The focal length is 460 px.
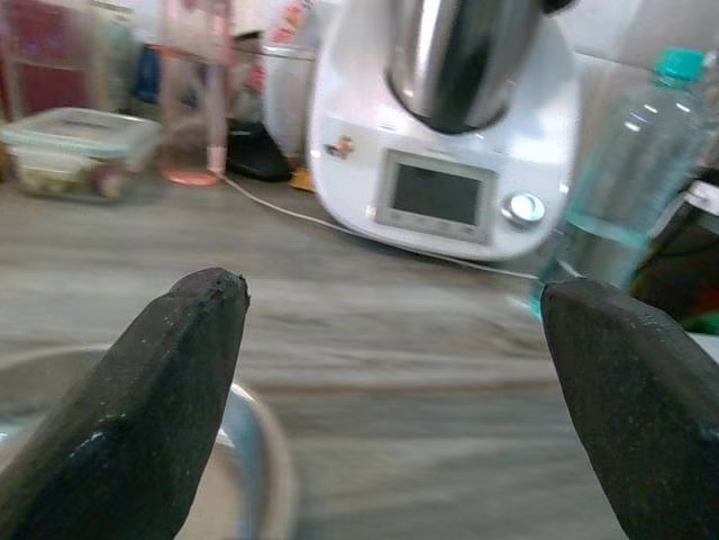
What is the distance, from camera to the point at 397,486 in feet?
0.742

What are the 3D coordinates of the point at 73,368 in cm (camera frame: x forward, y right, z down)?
(22.0, -13.8, 5.2)

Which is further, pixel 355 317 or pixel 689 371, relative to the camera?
pixel 355 317

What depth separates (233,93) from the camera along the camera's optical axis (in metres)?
0.555

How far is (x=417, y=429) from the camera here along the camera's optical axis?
0.865 feet

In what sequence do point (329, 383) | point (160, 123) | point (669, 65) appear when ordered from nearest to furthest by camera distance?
1. point (329, 383)
2. point (669, 65)
3. point (160, 123)

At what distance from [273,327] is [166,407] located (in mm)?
266

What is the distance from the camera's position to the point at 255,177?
0.611 meters

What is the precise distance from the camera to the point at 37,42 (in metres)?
0.510

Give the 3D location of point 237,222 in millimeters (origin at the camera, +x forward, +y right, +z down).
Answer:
(479, -126, -42)

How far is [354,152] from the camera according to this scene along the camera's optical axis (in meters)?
0.480

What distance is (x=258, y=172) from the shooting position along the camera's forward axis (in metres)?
0.606

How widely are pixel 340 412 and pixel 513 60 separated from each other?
0.420 metres

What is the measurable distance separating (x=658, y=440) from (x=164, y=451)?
0.070 m

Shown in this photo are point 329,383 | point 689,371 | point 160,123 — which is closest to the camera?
point 689,371

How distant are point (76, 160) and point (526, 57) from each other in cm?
47.4

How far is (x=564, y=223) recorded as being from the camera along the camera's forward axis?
0.387 m

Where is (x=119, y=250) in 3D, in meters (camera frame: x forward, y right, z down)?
(0.381, -0.200, -0.010)

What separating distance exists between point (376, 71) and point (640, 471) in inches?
20.46

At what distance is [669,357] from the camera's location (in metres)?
0.066

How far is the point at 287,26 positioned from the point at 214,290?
0.639 m

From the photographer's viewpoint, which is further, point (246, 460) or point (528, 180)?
point (528, 180)

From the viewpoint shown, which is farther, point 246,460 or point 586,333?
point 246,460
